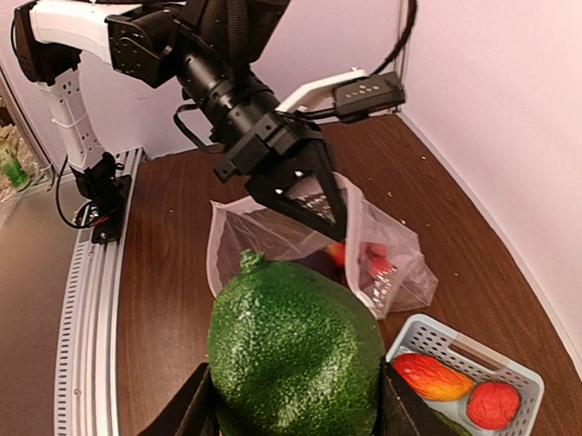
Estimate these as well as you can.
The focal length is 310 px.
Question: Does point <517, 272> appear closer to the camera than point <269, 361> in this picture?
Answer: No

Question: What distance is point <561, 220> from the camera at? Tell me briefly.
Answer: The depth is 376 mm.

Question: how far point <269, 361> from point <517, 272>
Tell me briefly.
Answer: About 560 mm apart.

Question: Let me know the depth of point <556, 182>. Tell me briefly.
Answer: The camera is 376 mm from point <556, 182>.

